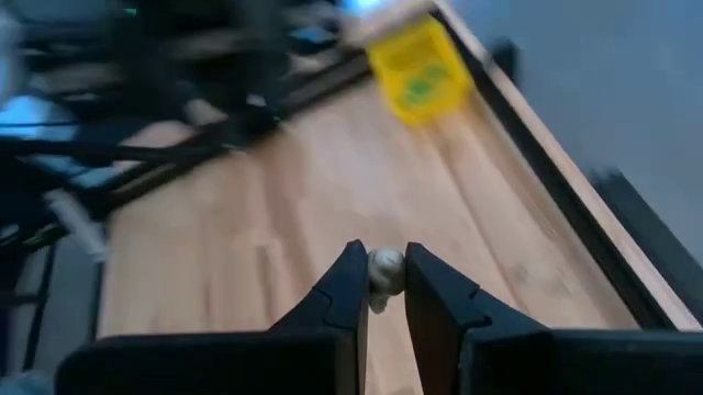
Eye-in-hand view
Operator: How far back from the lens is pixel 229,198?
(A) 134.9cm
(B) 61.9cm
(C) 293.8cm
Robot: B
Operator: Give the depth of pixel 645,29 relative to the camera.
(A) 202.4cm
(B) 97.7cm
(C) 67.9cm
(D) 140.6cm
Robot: D
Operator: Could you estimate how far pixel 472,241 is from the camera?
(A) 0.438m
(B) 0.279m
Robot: A
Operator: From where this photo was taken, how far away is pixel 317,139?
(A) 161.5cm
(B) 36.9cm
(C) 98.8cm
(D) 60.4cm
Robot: D
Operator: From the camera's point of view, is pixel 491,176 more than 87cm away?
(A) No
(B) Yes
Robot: A
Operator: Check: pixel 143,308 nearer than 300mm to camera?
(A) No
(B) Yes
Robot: A
